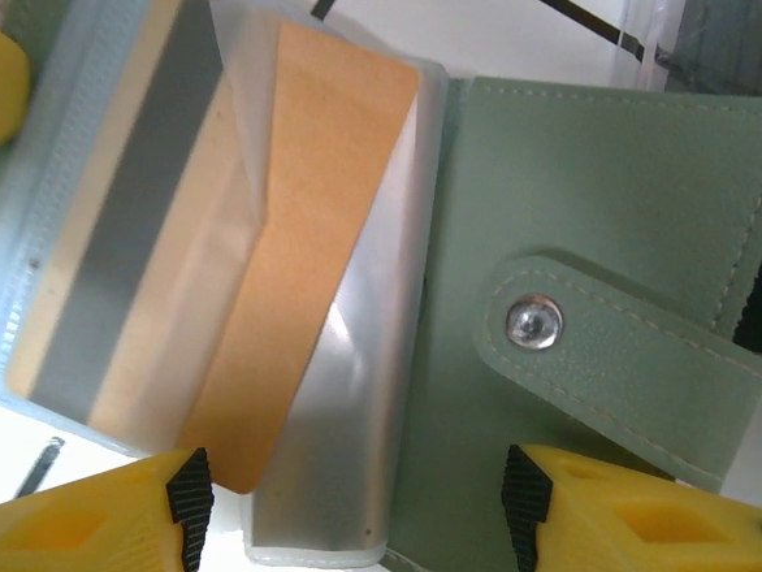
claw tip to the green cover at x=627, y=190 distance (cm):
7
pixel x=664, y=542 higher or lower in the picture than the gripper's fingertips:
lower
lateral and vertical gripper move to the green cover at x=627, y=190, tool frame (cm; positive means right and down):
(4, -5)
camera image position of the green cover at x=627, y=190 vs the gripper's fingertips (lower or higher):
higher
